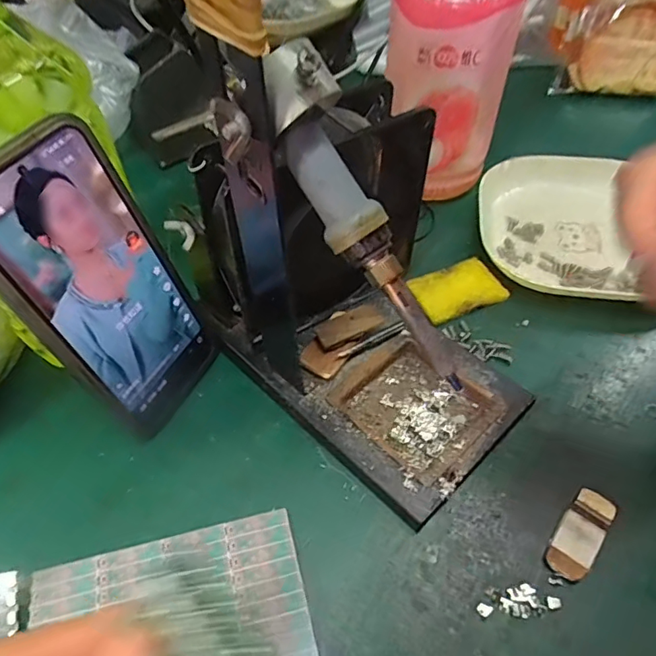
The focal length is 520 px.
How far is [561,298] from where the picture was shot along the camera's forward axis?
0.35 meters

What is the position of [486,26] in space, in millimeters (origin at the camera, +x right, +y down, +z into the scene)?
(94, -180, 320)

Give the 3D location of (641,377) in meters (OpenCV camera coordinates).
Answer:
(0.182, 0.029, 0.313)

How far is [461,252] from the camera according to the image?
0.40 meters

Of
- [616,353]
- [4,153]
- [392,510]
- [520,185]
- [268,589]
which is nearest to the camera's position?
[4,153]

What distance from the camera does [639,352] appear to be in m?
0.32

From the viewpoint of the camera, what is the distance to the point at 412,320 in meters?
0.20

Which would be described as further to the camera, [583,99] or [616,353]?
[583,99]

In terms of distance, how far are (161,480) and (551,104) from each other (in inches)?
19.85

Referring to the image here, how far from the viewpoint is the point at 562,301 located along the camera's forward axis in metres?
0.35

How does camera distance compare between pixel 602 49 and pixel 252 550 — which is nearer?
pixel 252 550

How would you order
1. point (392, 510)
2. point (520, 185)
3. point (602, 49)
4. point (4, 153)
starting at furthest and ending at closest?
point (602, 49) > point (520, 185) > point (392, 510) > point (4, 153)

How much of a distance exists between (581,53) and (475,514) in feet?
1.51

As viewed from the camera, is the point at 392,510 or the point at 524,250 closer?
the point at 392,510

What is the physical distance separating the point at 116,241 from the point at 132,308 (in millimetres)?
36

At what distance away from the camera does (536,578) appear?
245mm

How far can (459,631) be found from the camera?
23.2 centimetres

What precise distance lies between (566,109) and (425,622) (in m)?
0.49

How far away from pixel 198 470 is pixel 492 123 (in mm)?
311

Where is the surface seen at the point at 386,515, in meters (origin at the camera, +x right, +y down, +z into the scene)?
(0.030, 0.096, 0.265)

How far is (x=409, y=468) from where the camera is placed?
0.875ft

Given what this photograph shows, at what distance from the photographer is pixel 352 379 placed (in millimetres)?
301

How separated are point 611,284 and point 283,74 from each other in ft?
0.90
